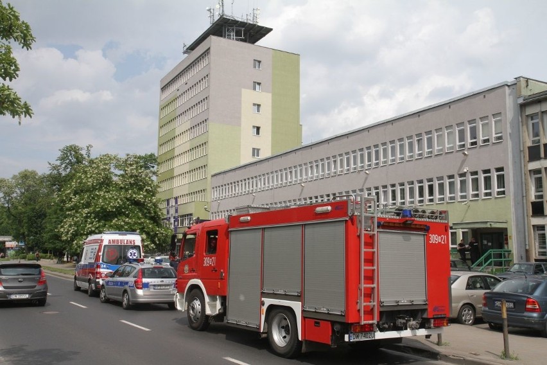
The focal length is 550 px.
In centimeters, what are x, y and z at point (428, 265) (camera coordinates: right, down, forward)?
(292, 156, 1040)

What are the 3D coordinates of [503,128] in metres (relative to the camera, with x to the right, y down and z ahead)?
(14.83, -3.46, 35.72)

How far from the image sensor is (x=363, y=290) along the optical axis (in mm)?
9172

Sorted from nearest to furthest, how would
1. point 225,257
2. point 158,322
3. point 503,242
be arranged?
point 225,257 → point 158,322 → point 503,242

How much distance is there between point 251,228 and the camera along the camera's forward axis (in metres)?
11.8

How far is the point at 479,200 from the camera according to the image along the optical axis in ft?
122

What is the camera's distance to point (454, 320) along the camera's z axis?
15852 mm

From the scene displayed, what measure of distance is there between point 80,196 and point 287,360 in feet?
132

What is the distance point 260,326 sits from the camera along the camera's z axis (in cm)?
1097

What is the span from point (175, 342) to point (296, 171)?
46.3m

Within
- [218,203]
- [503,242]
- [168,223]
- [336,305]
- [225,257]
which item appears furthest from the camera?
[218,203]

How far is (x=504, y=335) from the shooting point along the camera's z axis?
32.8 feet

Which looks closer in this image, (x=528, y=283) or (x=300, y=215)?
(x=300, y=215)

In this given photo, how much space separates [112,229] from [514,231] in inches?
1151

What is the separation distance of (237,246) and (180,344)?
2.37 metres

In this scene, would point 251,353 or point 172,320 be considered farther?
point 172,320

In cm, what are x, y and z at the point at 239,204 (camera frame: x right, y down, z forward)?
(-412, 263, 6762)

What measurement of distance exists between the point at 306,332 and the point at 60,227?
42.5 metres

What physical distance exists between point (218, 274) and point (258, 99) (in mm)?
65938

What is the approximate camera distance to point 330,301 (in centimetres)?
937

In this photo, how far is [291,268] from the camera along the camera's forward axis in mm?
10422

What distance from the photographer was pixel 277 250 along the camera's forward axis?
35.8ft

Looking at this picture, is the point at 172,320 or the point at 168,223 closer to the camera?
the point at 172,320
